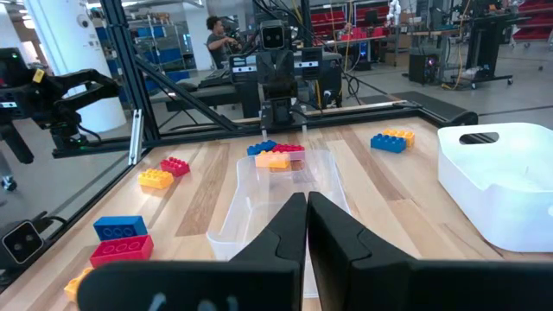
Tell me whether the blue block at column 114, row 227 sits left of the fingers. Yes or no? Yes.
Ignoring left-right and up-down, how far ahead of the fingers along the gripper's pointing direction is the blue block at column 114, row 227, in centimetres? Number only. 22.6
